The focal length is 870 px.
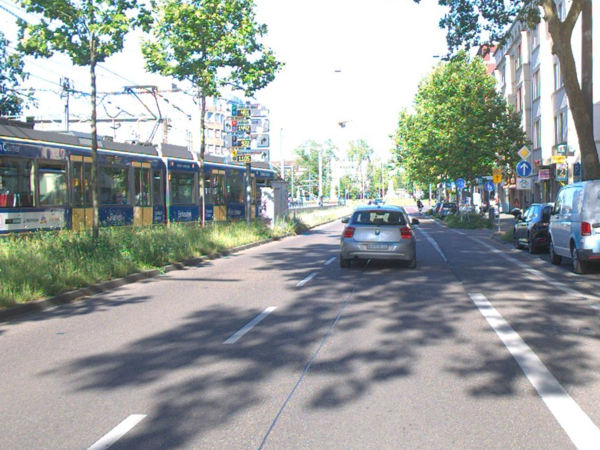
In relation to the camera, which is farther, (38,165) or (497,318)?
(38,165)

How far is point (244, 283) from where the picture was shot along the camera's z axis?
628 inches

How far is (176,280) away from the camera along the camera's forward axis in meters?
16.6

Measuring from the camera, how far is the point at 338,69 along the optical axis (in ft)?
158

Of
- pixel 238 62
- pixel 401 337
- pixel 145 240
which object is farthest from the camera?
pixel 238 62

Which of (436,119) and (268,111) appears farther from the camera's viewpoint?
(436,119)

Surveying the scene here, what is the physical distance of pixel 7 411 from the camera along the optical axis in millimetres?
6589

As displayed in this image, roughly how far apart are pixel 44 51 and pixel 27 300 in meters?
8.74

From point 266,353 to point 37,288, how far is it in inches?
208

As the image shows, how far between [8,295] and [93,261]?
3.74 metres

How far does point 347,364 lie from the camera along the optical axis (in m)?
8.17

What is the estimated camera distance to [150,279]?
55.0 feet

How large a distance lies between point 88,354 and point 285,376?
2324mm

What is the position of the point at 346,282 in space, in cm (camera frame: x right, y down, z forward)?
(86, 102, 1615)

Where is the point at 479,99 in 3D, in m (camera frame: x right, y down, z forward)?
(11.03, -7.38, 52.41)

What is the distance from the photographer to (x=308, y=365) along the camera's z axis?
8144mm

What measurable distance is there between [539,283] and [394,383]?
9452 mm

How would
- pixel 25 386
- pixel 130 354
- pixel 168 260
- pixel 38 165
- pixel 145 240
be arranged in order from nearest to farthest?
pixel 25 386
pixel 130 354
pixel 168 260
pixel 145 240
pixel 38 165

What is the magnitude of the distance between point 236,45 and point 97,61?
932 cm

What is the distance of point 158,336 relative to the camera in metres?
10.0

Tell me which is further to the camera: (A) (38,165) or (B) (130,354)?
(A) (38,165)

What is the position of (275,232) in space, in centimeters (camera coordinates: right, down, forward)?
(-94, 27, 3371)

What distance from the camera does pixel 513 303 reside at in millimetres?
13009
